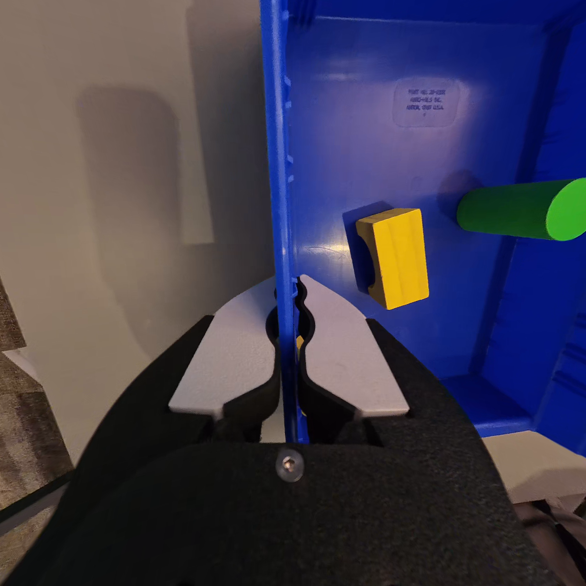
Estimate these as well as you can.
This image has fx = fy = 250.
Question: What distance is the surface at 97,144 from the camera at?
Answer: 14.3 centimeters

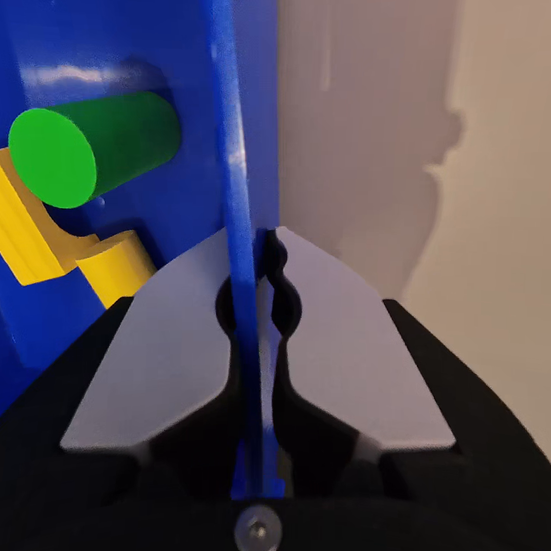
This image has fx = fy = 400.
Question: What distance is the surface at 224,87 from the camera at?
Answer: 7.2 centimeters

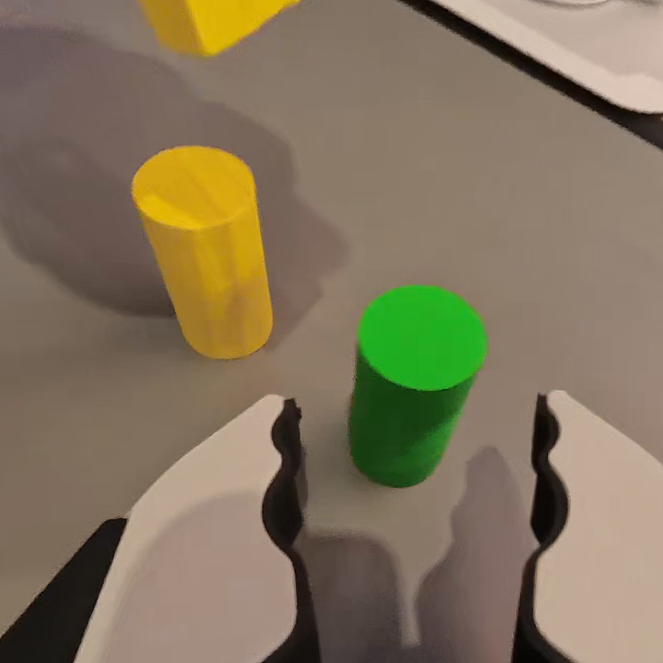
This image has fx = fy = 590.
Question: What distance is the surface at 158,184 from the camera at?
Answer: 16.9 centimeters

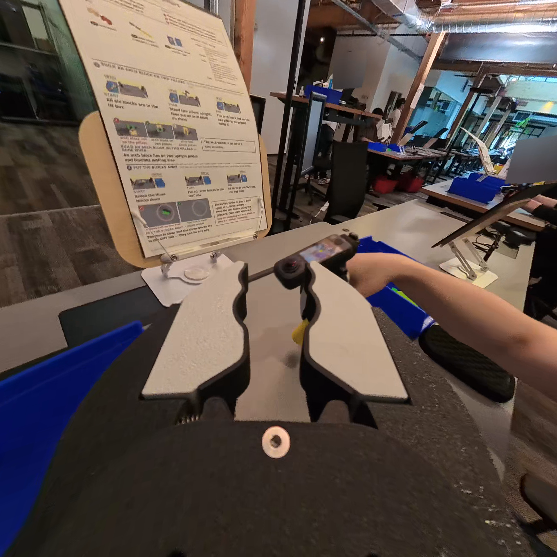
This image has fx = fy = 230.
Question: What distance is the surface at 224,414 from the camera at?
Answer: 5.7 centimeters

